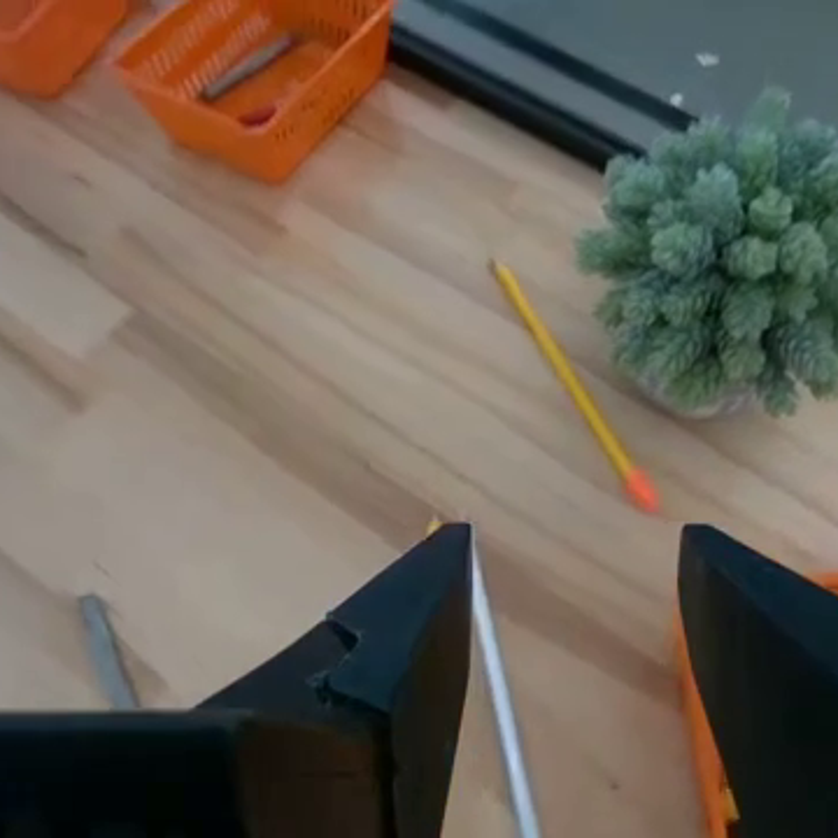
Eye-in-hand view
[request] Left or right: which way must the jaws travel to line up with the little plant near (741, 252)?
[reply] right
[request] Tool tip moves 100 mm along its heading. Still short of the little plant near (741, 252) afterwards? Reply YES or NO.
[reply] YES
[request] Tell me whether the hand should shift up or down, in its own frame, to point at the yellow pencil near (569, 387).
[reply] down
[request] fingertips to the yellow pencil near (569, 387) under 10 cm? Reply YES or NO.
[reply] NO
